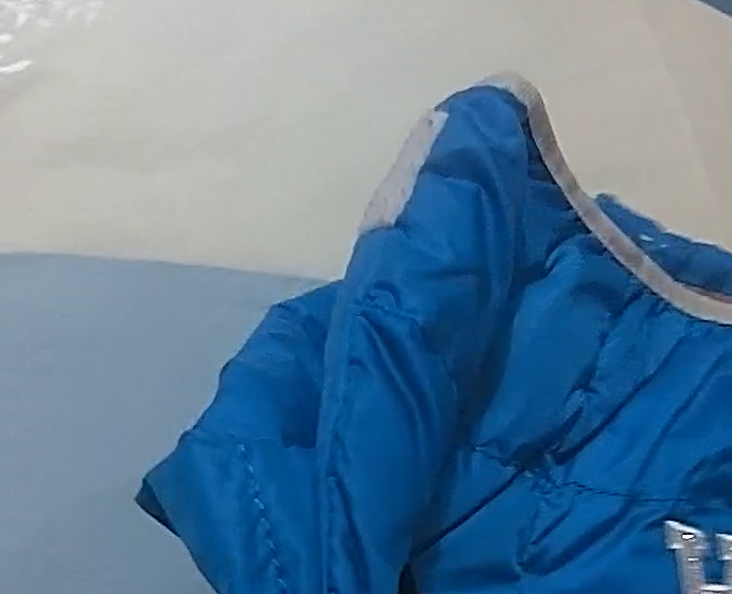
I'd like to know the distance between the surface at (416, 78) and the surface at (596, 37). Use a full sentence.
The distance of the surface at (416, 78) from the surface at (596, 37) is about 14.7 cm.
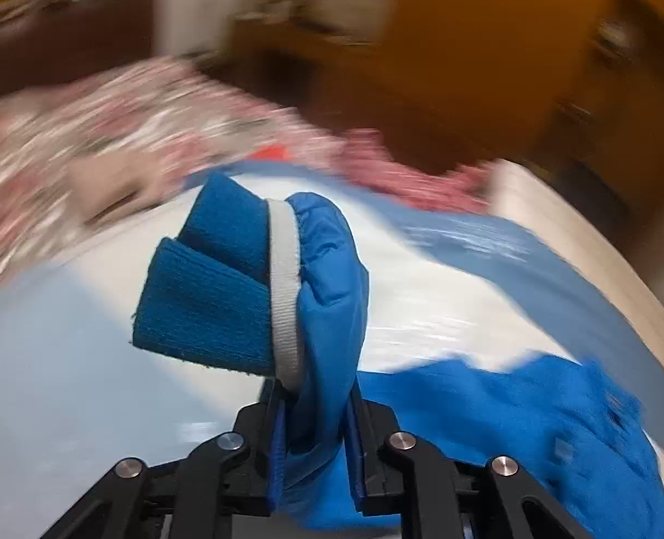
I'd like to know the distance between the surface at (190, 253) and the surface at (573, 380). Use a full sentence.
The distance of the surface at (190, 253) from the surface at (573, 380) is about 47.8 cm.
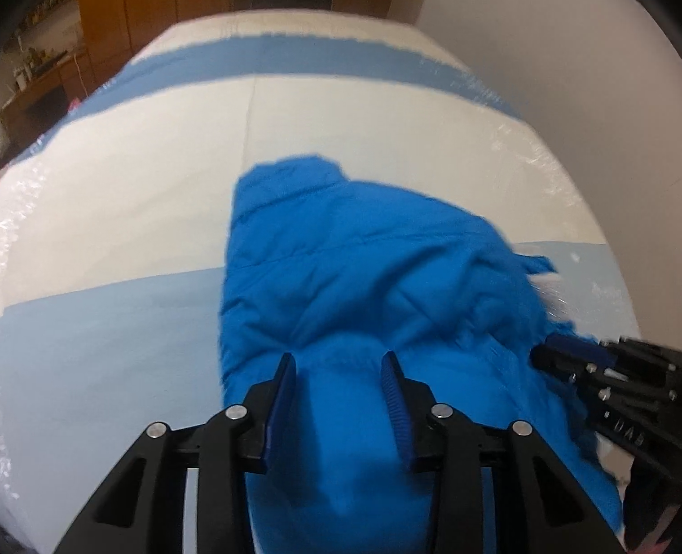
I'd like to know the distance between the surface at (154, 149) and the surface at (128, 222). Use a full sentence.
The distance of the surface at (154, 149) from the surface at (128, 222) is about 10.2 cm.
